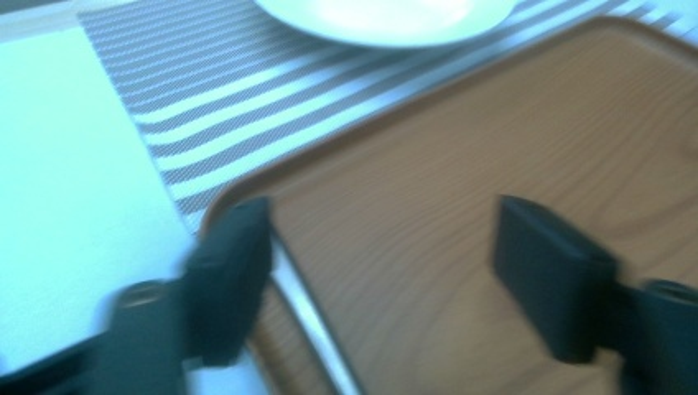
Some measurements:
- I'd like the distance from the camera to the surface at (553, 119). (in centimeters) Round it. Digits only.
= 23
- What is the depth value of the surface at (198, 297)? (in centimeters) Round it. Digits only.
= 7
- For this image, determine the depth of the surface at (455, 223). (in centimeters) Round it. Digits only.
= 18
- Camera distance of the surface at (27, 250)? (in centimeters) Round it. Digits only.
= 17
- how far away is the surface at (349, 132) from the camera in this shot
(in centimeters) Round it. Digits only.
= 21
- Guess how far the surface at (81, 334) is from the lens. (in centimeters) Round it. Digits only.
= 15
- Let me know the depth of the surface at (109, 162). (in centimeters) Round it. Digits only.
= 20
